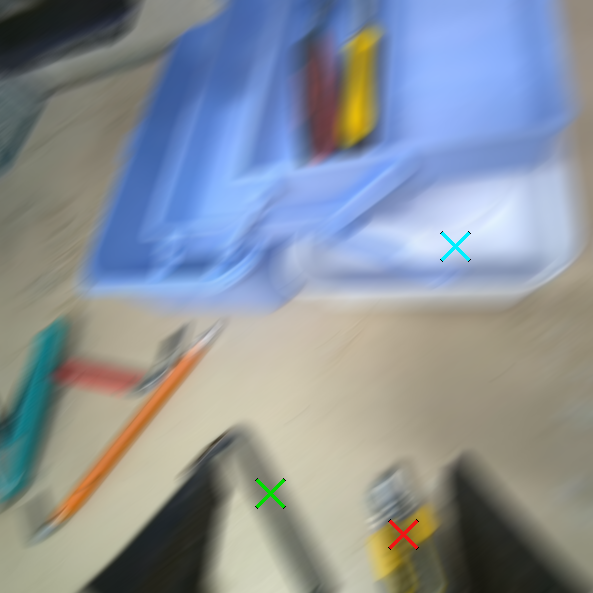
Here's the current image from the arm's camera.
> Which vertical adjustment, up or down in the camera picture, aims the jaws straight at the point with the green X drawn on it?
down
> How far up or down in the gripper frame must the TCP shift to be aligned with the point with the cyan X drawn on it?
10 mm up
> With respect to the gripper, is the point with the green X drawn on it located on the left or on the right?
left
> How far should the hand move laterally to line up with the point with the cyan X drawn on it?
87 mm right
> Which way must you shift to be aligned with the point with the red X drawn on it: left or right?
right
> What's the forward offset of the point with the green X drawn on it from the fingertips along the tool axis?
78 mm
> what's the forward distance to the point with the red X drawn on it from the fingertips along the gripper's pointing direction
44 mm
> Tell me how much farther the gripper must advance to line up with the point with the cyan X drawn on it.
157 mm
